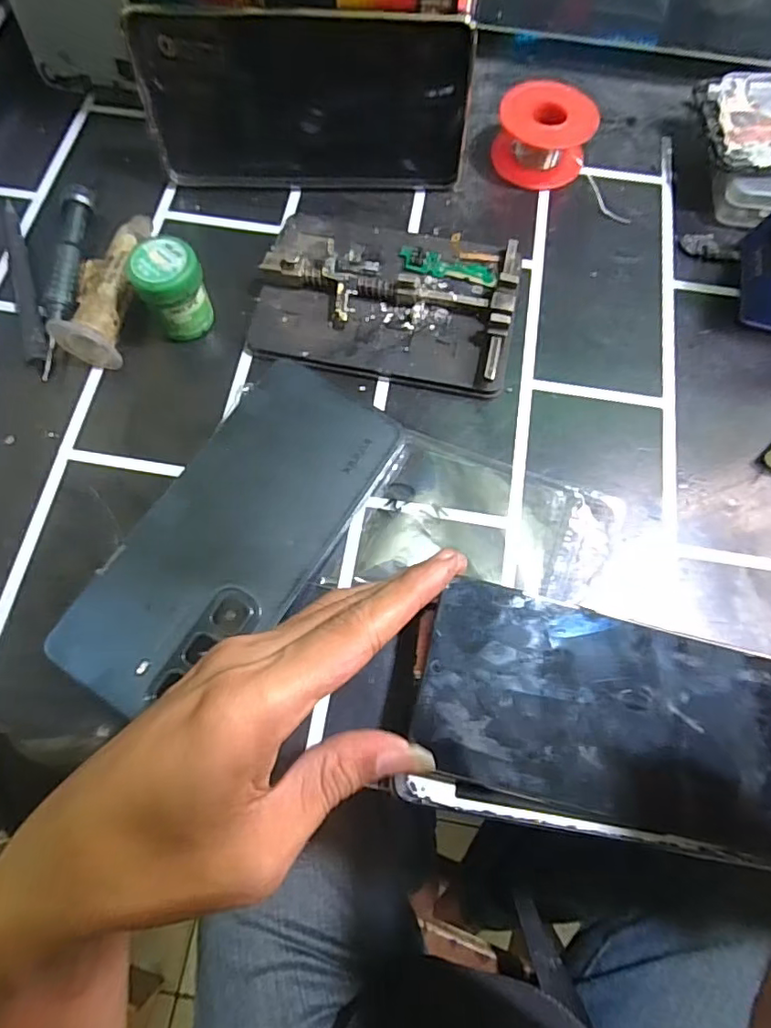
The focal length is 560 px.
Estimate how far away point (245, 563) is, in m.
0.239
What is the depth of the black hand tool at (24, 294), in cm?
28.9
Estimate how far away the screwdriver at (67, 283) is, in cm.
28.6
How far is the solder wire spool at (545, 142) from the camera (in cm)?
32.0
